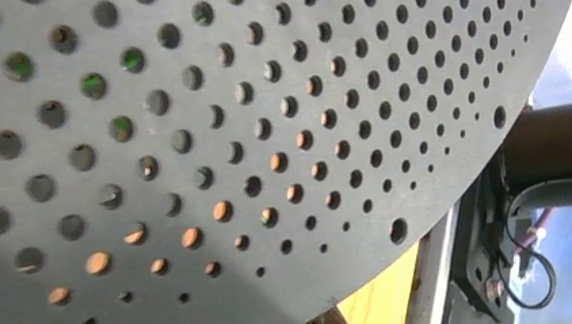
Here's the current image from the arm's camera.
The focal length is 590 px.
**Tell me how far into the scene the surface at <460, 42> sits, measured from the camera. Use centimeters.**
about 9.1 cm

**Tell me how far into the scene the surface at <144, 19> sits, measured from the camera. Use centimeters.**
about 6.7 cm

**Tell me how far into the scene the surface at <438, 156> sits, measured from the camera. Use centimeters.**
about 9.5 cm

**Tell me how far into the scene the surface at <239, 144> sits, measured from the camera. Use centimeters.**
about 7.8 cm

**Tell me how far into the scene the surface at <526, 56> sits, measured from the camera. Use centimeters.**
about 10.1 cm

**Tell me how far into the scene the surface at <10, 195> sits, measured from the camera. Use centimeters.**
about 6.4 cm

